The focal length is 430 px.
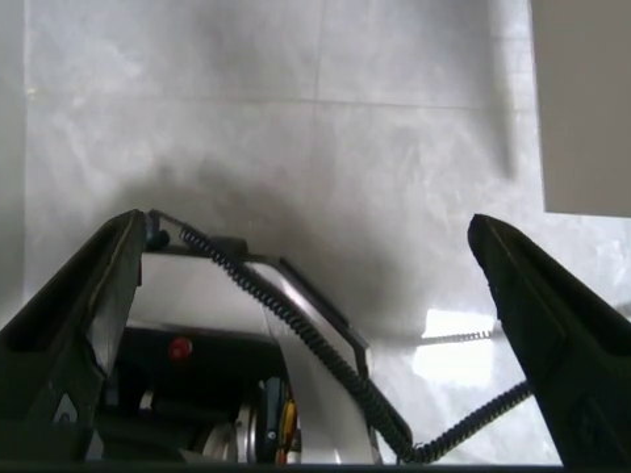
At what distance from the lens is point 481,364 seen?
738mm

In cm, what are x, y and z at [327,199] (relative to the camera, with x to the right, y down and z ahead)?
(1.9, -6.3, 73.3)

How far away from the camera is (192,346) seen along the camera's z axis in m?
0.529

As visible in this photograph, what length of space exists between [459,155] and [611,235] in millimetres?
256

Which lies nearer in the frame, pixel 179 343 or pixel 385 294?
pixel 179 343

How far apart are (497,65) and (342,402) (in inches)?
21.36

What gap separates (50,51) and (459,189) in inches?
30.34

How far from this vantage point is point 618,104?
1.392 ft

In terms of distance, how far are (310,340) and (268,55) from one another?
47.7 cm

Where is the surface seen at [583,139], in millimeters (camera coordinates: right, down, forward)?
(286, -104, 487)

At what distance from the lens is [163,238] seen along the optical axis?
0.552 metres

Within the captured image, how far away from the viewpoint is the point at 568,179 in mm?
524

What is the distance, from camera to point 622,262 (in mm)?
694

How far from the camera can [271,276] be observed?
50.4cm

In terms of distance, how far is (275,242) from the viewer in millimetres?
752

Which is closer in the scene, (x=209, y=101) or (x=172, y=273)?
(x=172, y=273)

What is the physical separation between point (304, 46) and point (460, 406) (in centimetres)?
65.2

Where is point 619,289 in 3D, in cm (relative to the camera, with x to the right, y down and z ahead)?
(46.4, 8.2, 70.1)

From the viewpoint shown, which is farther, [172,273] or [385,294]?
[385,294]

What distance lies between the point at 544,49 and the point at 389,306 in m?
0.429

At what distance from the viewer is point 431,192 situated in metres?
0.715
